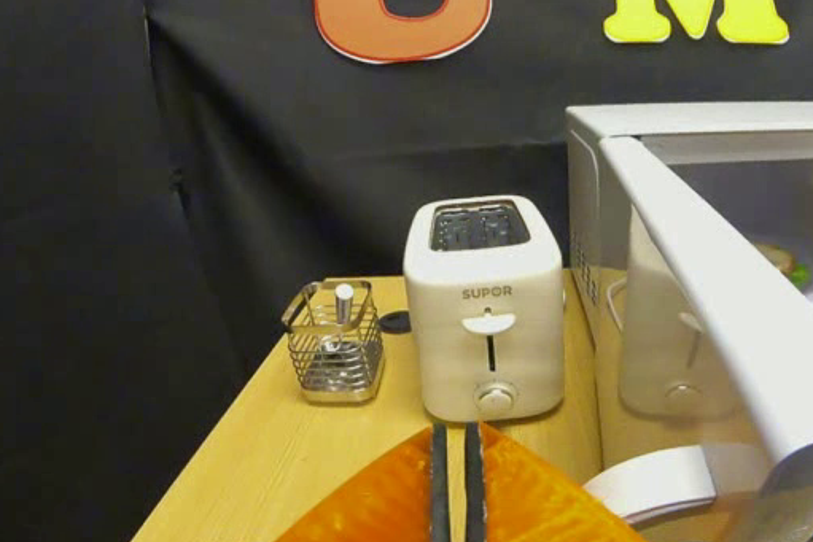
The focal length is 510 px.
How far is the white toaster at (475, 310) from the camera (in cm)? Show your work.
Real span: about 11.3 cm
Endpoints: (409, 318), (566, 300)
Apparent span = sqrt((566 - 409)^2 + (318 - 300)^2) = 158 px
Distance from the camera = focal length * real span / apparent span = 510 * 11.3 / 158 = 36.5 cm
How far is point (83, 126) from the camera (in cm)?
51.9
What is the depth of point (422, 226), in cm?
44.5
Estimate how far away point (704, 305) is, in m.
0.13
